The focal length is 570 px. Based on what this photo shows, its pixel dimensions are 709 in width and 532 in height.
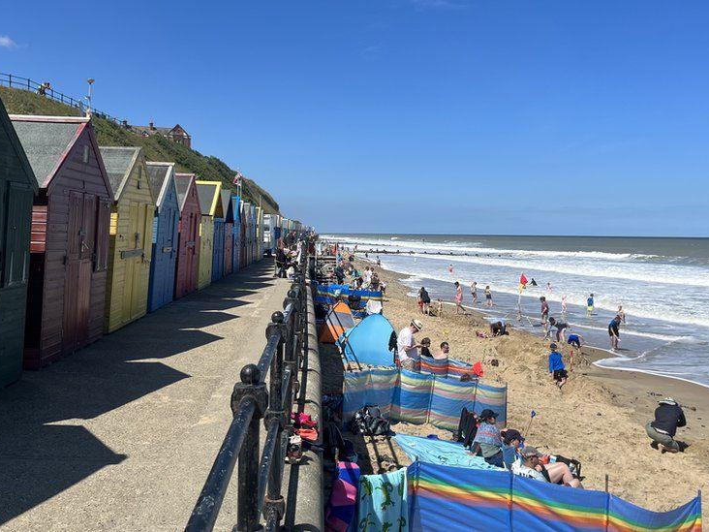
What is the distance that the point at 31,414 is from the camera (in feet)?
22.1

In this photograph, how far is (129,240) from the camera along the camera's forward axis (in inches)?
495

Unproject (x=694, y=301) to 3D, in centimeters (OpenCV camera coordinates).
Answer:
(2300, 243, 3986)

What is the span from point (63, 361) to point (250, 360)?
313 cm

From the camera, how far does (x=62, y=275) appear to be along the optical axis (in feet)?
30.1

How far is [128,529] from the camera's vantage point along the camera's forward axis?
4.38 metres

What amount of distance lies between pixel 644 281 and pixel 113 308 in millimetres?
54257

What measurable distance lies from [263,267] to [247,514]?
32607 millimetres

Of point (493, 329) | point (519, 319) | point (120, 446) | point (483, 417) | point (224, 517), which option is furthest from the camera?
point (519, 319)

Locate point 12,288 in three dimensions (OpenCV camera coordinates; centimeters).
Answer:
(-467, 30, 745)

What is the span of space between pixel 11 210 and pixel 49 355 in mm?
2763

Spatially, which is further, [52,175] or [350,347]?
[350,347]

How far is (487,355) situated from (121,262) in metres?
12.7

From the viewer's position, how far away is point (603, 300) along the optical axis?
128 feet

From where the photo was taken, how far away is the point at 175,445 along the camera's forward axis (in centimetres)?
611

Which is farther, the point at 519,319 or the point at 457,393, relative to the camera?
the point at 519,319

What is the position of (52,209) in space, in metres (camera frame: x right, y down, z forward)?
(-4.76, -0.89, 8.64)

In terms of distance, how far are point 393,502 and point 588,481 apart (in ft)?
17.6

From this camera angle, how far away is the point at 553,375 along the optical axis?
16.7m

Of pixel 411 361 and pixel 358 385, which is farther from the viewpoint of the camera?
pixel 411 361

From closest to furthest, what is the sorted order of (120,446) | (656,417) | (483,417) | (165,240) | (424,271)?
(120,446)
(483,417)
(656,417)
(165,240)
(424,271)

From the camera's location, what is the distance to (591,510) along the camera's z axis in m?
6.55

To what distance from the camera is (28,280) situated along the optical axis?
26.9 ft
